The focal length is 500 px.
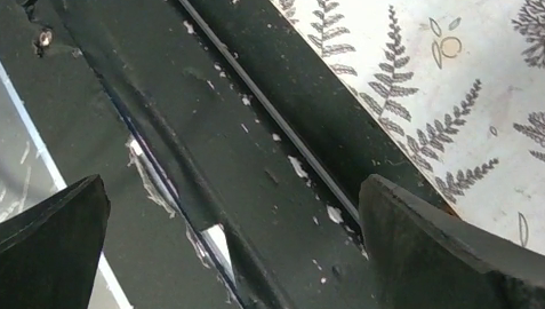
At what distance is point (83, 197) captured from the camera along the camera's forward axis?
0.125 metres

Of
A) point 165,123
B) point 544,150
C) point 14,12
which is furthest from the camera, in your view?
point 14,12

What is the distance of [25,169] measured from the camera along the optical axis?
11.73 inches

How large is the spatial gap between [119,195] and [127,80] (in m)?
0.061

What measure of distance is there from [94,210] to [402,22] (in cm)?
13.2

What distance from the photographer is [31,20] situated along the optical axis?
0.965 feet

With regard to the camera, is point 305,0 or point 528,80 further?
point 305,0

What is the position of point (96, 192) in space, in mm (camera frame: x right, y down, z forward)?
(-50, 11, 136)

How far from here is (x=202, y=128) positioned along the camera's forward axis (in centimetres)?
23.5

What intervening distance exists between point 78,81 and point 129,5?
5.4 centimetres

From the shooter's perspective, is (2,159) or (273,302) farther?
(2,159)

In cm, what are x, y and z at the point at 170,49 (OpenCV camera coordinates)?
(-5.2, -5.3, 24.6)

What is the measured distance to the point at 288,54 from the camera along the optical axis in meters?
0.218

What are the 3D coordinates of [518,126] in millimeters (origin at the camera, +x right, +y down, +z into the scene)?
(83, -10, 173)

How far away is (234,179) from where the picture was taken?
226 millimetres

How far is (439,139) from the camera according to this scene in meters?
0.185

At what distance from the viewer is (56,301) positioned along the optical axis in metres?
0.107

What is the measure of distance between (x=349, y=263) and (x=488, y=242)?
0.109 meters

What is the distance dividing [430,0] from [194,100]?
114 mm

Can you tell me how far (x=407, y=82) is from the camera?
190 mm

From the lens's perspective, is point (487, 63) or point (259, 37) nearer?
point (487, 63)

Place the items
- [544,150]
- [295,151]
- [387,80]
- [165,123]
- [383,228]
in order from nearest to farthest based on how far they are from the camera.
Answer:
[383,228], [544,150], [387,80], [295,151], [165,123]

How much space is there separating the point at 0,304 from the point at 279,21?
0.554 ft
